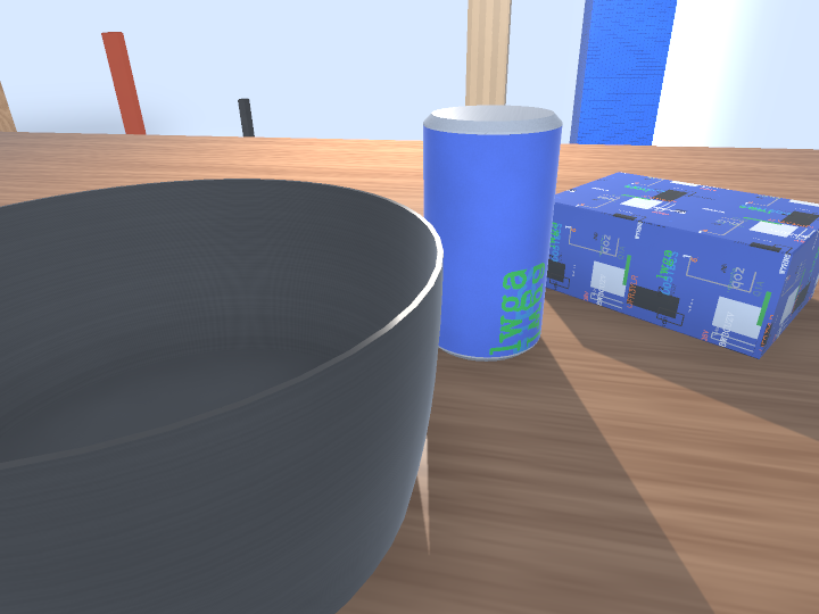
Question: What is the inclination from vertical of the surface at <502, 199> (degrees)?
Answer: 0

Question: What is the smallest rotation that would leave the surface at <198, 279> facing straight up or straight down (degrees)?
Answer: 83

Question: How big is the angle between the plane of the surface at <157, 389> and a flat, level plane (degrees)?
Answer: 0

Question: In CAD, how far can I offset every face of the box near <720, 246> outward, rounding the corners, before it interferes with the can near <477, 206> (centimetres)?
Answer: 5

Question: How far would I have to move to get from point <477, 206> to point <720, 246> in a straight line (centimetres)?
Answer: 13

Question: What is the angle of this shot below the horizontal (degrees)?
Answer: 27

